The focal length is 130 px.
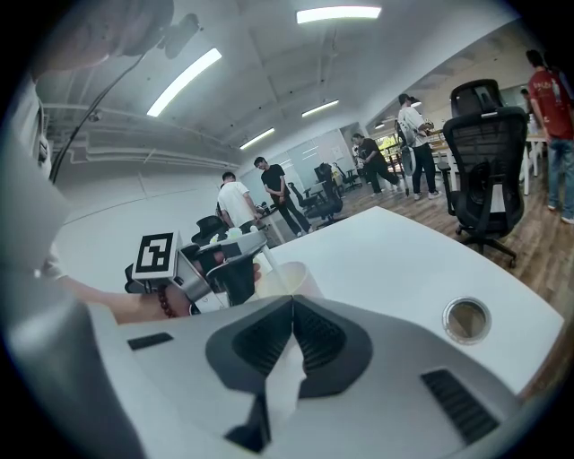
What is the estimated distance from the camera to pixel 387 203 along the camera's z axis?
2245 mm

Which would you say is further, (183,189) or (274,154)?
(274,154)

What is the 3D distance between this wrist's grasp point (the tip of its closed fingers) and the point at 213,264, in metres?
0.117

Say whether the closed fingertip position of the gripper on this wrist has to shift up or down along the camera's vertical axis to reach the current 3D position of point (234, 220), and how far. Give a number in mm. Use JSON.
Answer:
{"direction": "up", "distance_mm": 156}

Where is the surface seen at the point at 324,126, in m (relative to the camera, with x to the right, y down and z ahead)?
(1.290, -3.915, 4.409)

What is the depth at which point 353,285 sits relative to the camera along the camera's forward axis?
0.771 feet

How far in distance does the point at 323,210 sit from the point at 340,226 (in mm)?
1628

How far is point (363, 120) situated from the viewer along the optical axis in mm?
3976

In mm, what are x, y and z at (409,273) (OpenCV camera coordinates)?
(211, 80, 189)

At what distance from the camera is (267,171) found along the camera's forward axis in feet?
8.128

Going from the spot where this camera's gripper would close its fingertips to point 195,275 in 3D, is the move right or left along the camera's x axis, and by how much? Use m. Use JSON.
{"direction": "left", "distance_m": 0.105}

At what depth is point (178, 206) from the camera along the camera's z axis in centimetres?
254.4

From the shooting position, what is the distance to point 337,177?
4.523 meters

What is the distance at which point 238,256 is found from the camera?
181mm

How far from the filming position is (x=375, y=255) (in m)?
0.281

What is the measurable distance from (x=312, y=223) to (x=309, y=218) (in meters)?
0.763

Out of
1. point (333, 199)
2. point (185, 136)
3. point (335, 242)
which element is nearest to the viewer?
point (335, 242)

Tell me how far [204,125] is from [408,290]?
188.29 inches

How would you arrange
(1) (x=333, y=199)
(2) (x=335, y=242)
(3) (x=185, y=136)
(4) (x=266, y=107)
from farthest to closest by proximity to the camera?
(4) (x=266, y=107) → (3) (x=185, y=136) → (1) (x=333, y=199) → (2) (x=335, y=242)

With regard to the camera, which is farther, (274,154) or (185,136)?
(274,154)

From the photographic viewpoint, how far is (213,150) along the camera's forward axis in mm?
3898

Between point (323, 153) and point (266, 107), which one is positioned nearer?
point (266, 107)

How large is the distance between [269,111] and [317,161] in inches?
97.98

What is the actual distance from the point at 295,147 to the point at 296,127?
2.655 ft

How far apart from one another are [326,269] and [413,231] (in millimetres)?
242

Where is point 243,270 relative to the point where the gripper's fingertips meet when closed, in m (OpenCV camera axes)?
(-0.067, 0.012, 0.095)

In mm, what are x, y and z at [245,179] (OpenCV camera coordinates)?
(-1766, -1917, 4978)
